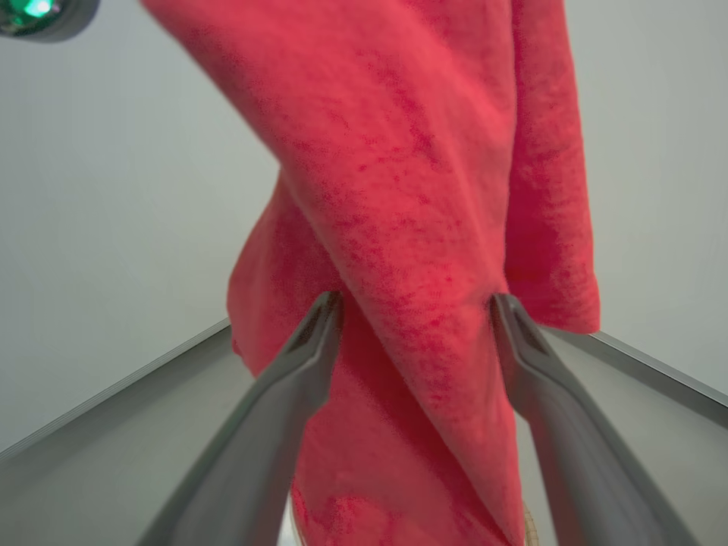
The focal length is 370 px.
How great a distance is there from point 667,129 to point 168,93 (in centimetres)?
58.5

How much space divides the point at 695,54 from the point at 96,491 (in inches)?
35.68

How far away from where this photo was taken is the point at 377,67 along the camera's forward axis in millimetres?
80

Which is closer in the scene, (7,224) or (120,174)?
(7,224)

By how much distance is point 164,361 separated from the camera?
1.965 ft

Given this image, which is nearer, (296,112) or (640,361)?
(296,112)

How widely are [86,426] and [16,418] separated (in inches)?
5.08

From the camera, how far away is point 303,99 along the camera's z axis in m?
0.07

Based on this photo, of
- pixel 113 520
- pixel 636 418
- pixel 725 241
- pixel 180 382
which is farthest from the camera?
pixel 180 382

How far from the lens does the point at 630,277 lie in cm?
51.0

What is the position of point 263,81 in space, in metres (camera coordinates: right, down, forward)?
(-0.018, -0.036, 0.071)

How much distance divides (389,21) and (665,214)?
1.750 ft

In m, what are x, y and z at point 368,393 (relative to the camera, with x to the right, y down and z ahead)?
(0.002, 0.039, 0.121)

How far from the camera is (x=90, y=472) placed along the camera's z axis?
0.54 meters

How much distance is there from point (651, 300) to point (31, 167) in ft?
2.52

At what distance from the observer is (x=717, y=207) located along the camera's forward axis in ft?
1.32

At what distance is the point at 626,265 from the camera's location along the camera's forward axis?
1.663 feet

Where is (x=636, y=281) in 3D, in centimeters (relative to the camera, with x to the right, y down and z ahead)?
(40.2, 1.3, 50.7)

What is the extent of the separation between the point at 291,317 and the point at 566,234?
103 millimetres

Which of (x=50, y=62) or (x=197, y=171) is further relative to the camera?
(x=197, y=171)

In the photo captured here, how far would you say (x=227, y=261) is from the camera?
597 millimetres

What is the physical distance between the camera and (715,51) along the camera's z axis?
0.34m

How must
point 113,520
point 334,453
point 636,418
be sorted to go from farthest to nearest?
point 636,418, point 113,520, point 334,453
